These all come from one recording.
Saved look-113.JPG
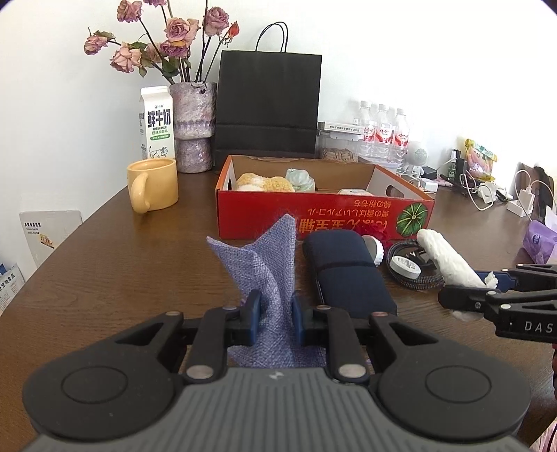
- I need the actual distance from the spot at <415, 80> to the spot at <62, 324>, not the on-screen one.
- 1015 millimetres.
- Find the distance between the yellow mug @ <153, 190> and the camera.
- 407 millimetres.
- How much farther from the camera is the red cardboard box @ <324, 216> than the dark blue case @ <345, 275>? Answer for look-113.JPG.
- 105 millimetres.
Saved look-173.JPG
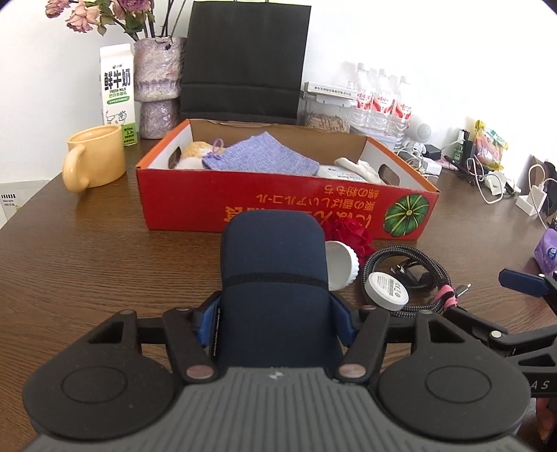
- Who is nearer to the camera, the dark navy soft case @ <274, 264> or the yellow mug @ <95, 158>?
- The dark navy soft case.
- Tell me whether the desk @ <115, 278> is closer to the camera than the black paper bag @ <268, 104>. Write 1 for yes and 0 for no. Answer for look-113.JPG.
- 1
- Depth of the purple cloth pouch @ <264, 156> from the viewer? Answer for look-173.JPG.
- 327 millimetres.
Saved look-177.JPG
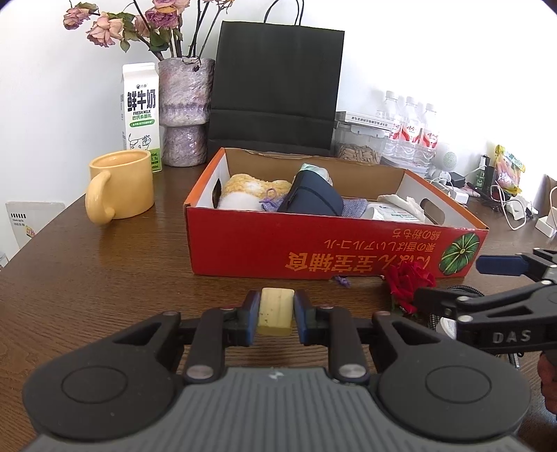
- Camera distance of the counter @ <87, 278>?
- 207 millimetres.
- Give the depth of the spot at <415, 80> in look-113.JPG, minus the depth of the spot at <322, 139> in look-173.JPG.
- 222 millimetres.
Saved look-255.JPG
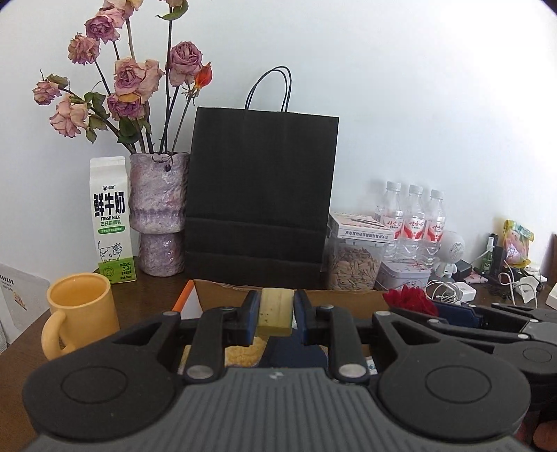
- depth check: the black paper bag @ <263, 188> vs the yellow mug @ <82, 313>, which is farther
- The black paper bag.
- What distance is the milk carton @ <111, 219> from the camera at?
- 391 millimetres.
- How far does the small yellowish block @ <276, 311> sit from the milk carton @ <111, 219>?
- 395 millimetres.
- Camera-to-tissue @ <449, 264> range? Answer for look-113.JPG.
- 175 millimetres.
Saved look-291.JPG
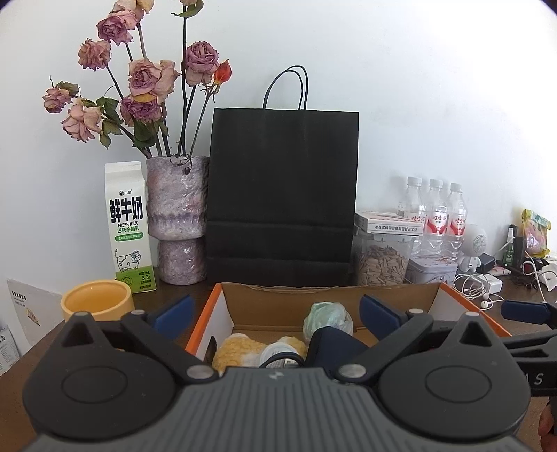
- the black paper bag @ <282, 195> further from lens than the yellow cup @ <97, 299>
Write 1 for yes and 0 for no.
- 1
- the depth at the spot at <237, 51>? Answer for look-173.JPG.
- 437 millimetres.
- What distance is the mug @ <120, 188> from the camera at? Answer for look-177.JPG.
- 291 millimetres.
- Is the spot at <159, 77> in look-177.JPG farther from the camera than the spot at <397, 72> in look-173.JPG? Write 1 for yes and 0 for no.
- 0
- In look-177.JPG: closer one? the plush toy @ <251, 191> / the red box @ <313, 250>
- The red box.
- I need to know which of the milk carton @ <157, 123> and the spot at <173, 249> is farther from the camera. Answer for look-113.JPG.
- The milk carton @ <157, 123>.
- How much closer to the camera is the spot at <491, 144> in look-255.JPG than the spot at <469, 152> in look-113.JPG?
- 217 millimetres.
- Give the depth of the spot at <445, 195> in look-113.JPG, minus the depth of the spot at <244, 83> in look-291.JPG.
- 168 millimetres.
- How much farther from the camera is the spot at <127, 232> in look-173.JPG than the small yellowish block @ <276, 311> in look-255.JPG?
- 118 millimetres.
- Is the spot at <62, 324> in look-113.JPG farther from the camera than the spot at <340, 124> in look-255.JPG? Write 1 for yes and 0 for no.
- 0
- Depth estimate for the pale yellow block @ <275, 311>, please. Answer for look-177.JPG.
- 132 millimetres.
